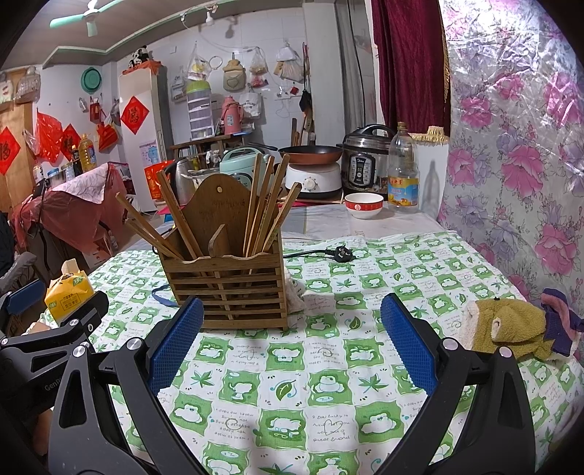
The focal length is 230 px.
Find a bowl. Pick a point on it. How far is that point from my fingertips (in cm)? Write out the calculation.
Where the fingertips would meet: pixel (294, 295), depth ≈ 12.9 cm
Bowl: pixel (363, 205), depth ≈ 61.4 cm
Ahead = object depth - fingertip depth = 61.4 - 12.9 = 48.5 cm
Right of the fingertips ≈ 20.1 cm
Down from the fingertips ≈ -11.6 cm
Total distance = sqrt(ahead^2 + right^2 + down^2) = sqrt(48.5^2 + 20.1^2 + (-11.6)^2) = 53.8 cm
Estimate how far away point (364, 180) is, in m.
0.790
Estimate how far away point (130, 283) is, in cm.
38.4
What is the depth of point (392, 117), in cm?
83.8
